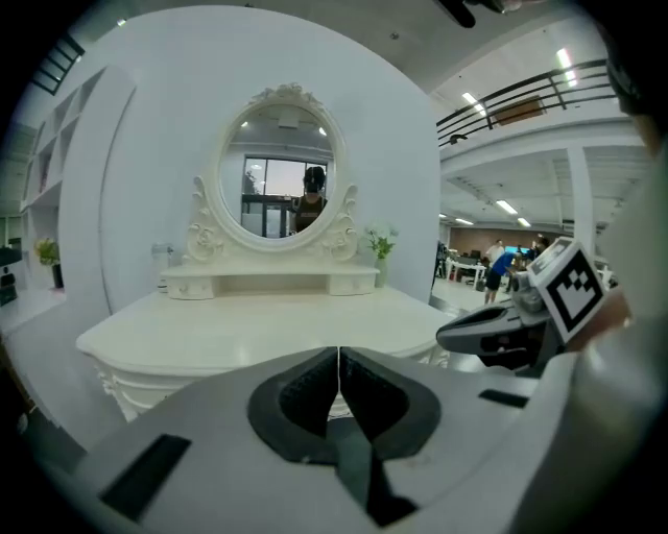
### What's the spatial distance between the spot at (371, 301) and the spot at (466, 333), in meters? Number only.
0.365

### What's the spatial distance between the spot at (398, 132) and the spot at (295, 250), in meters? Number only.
0.806

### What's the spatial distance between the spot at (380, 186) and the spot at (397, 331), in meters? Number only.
0.614

